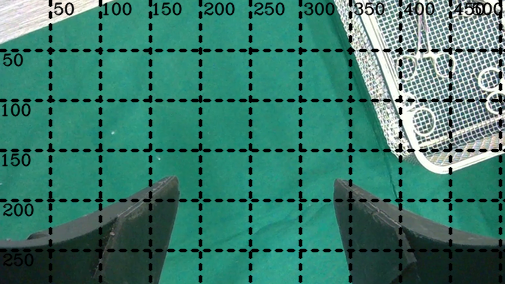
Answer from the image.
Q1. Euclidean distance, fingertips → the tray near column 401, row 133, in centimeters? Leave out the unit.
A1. 17.8

